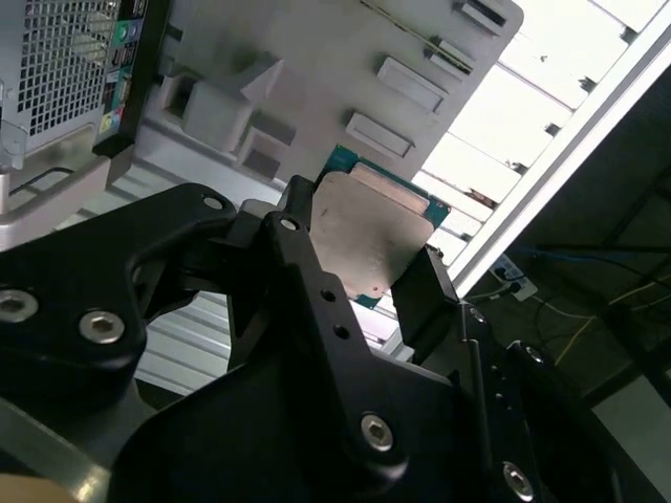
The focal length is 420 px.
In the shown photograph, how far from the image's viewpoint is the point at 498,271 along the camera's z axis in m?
1.36

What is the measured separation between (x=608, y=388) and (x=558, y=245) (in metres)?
0.79

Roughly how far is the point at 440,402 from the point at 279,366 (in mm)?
35

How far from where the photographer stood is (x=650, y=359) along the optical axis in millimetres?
1270

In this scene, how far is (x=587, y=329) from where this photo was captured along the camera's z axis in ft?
4.91

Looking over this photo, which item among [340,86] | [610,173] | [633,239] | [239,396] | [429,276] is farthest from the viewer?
[633,239]

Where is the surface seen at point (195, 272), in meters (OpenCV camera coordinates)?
(-0.034, 0.006, 0.103)

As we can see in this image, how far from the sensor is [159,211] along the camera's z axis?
9.4cm

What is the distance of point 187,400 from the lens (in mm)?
64

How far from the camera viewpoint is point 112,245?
0.08 meters

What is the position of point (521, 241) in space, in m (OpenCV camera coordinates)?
(0.587, -0.021, 1.294)

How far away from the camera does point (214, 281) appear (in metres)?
0.10

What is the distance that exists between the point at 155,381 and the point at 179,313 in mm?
129

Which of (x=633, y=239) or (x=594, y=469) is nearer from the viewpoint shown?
(x=594, y=469)

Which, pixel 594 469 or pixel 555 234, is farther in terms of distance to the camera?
pixel 555 234

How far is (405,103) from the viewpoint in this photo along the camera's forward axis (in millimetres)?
331

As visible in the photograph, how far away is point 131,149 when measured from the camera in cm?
35.1

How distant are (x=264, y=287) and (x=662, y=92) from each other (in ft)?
4.46

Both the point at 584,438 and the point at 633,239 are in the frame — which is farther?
the point at 633,239

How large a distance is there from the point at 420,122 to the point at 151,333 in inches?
15.11

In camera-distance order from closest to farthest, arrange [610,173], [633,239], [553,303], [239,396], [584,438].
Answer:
[239,396], [584,438], [610,173], [633,239], [553,303]

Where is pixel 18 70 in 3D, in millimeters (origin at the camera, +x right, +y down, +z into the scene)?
(-154, -87, 200)

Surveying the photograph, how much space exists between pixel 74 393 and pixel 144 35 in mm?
325
